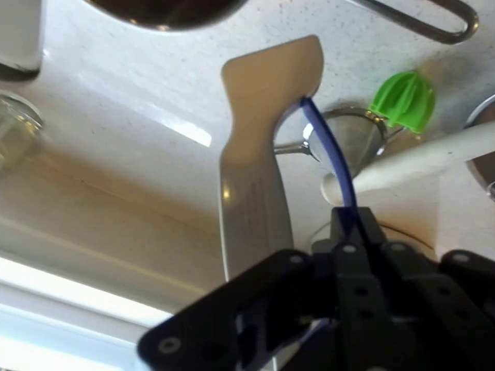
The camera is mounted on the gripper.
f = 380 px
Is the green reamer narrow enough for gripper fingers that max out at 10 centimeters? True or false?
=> True
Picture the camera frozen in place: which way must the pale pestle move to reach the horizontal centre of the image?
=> left
